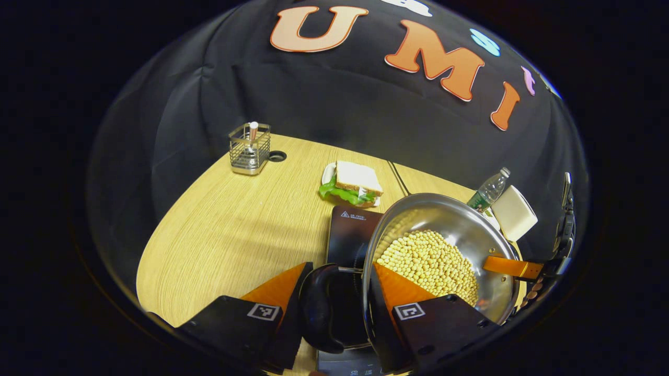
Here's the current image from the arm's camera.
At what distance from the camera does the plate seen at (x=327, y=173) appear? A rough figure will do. about 38 cm
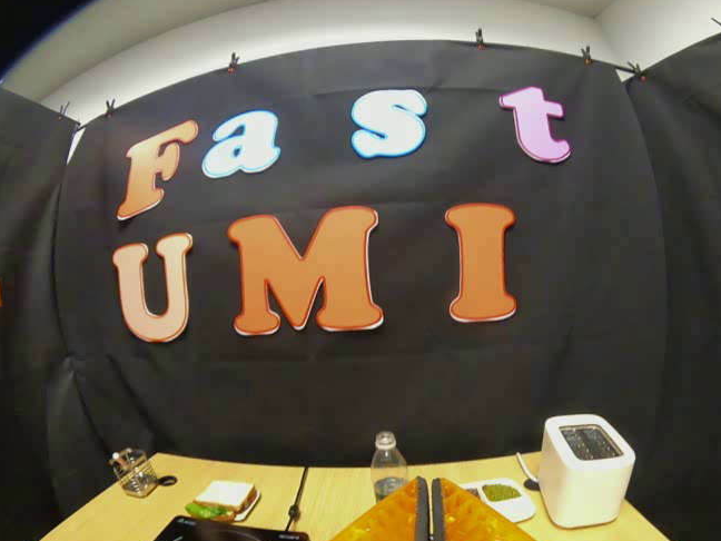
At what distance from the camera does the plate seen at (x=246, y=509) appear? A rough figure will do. about 51 cm
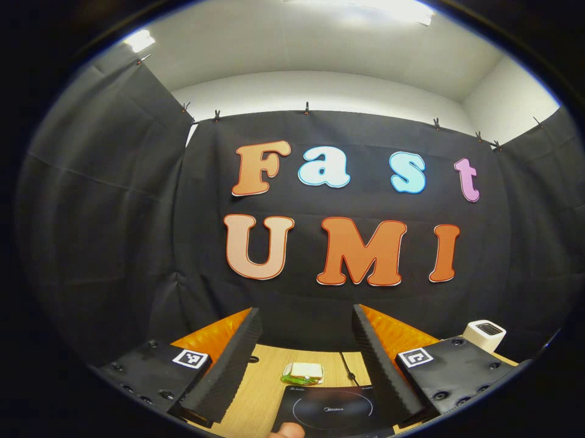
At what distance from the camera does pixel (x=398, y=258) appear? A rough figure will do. about 68 cm
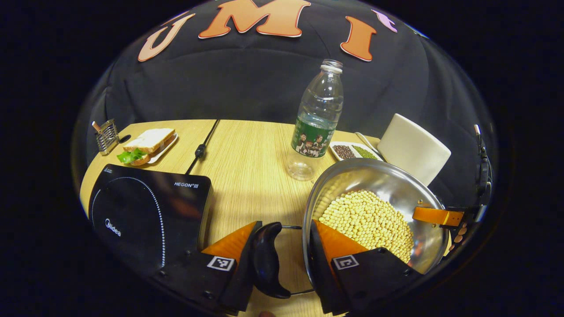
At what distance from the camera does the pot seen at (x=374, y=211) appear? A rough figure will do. about 19 cm
